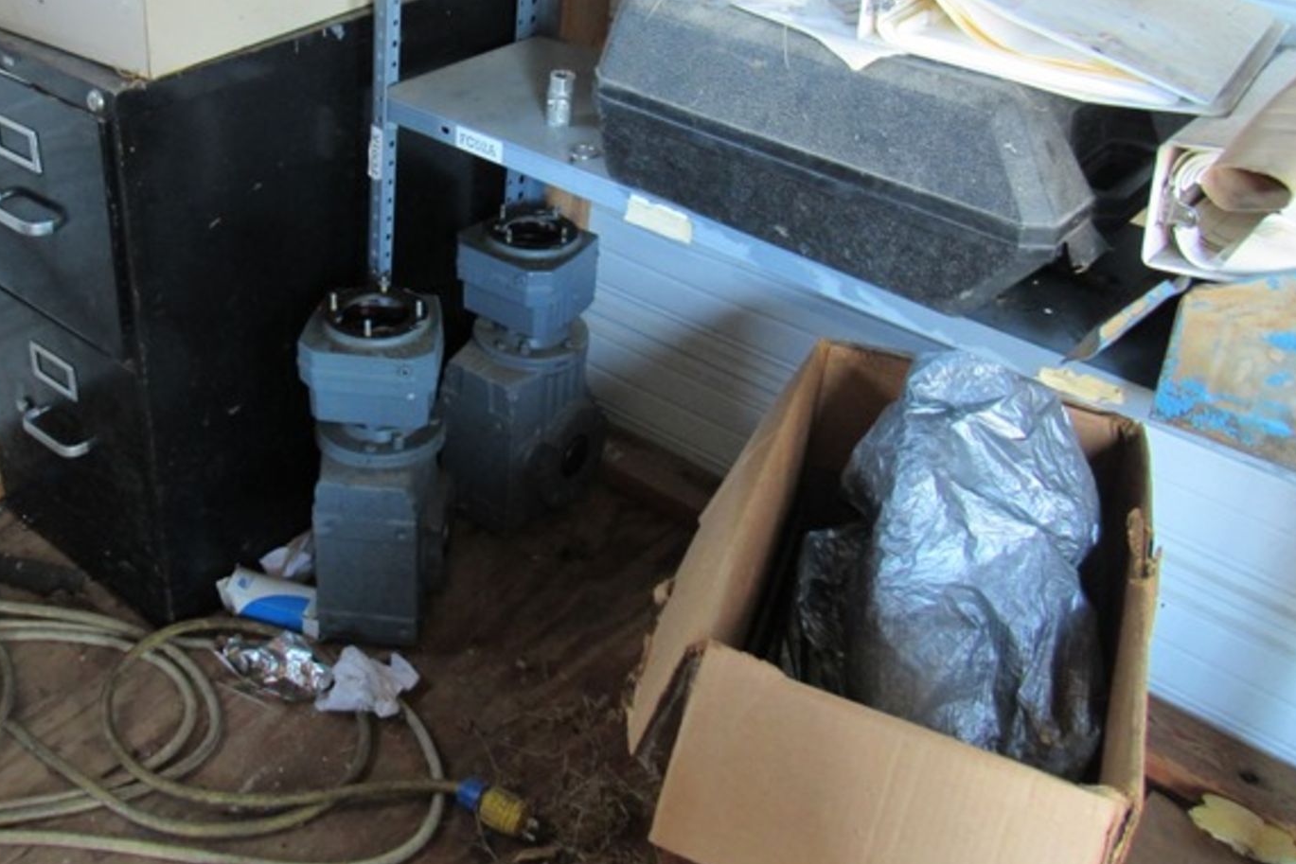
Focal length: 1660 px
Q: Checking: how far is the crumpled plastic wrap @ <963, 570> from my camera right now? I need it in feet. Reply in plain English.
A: The depth is 5 feet.
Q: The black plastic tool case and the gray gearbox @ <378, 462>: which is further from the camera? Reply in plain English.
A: The gray gearbox is further.
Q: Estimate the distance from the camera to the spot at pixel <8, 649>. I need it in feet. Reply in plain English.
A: I'd estimate 6 feet.
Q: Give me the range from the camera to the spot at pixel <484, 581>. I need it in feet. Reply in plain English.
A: Roughly 7 feet from the viewpoint.
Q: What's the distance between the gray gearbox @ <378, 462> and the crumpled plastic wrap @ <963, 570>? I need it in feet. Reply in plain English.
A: roughly 2 feet
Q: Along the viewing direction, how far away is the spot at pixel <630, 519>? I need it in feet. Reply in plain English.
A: Close to 7 feet.
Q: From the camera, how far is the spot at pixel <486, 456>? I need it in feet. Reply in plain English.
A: The depth is 7 feet.
